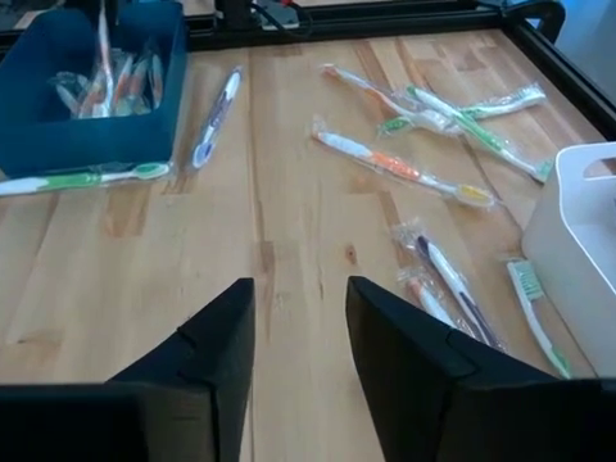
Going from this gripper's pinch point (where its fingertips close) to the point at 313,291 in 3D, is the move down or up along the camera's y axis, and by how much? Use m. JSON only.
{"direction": "down", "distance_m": 0.027}

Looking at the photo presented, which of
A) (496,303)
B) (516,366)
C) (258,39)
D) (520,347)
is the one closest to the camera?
(516,366)

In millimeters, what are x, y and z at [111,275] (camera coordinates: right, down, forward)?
(-156, 35, 318)

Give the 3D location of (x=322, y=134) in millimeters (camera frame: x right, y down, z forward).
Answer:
(14, -99, 430)

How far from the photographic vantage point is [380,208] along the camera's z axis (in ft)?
1.21

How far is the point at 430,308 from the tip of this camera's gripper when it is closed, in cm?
21.1

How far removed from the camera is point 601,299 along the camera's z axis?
261mm

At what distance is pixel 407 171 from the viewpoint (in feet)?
1.29

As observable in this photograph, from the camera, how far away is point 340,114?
459 mm

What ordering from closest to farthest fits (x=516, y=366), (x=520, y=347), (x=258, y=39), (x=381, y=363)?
(x=516, y=366)
(x=381, y=363)
(x=520, y=347)
(x=258, y=39)

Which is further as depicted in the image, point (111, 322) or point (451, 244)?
point (451, 244)

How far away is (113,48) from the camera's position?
0.52 m

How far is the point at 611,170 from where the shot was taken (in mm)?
330

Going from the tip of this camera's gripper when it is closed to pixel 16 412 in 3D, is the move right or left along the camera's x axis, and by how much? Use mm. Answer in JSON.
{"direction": "left", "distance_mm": 25}

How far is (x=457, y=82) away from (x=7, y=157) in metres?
0.49

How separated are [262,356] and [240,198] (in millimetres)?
151

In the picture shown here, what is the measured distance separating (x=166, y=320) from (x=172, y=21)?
40.6 cm

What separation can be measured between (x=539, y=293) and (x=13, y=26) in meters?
0.73

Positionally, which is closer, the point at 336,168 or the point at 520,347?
the point at 520,347

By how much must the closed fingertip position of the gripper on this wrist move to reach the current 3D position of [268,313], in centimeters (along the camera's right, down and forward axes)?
(-2.9, 4.2, 19.0)

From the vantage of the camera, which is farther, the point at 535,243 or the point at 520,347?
the point at 535,243

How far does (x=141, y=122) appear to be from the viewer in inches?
13.99

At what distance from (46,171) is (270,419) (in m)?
0.31

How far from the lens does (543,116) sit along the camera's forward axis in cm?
45.9

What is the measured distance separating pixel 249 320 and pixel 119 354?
0.753 feet

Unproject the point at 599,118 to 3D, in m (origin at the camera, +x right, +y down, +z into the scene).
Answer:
(0.295, -0.114, 0.448)

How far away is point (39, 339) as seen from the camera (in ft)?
0.92
